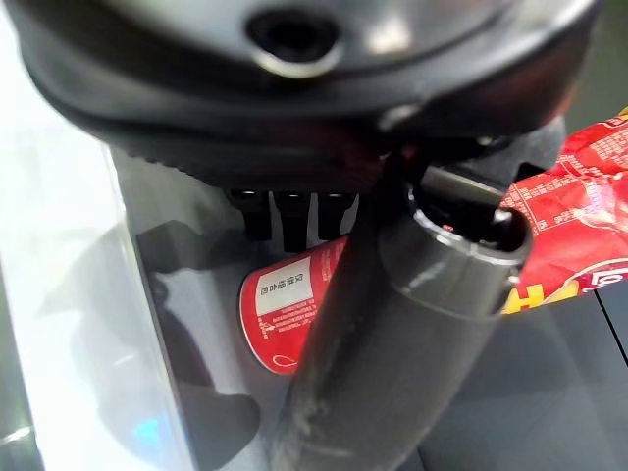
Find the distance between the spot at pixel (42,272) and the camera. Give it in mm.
113
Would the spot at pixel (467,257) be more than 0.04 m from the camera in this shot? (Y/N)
Y
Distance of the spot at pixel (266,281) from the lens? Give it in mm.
161
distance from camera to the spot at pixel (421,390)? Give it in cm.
7.1
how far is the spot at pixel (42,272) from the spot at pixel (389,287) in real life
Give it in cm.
13.1
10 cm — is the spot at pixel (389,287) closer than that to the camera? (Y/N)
Y
